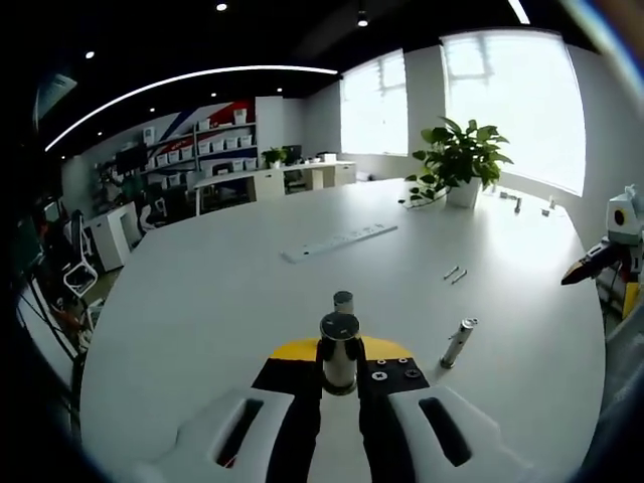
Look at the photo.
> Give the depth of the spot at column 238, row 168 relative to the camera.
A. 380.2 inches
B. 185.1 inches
B.
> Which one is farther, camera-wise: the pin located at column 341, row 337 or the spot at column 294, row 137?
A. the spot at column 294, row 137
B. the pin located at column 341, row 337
A.
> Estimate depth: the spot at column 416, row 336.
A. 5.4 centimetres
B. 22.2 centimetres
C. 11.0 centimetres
B.
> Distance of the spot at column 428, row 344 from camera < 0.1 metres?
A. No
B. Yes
A.
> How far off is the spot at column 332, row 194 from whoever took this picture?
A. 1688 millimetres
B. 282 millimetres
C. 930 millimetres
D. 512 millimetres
C.
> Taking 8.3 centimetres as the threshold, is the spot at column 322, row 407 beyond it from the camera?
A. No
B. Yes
B.
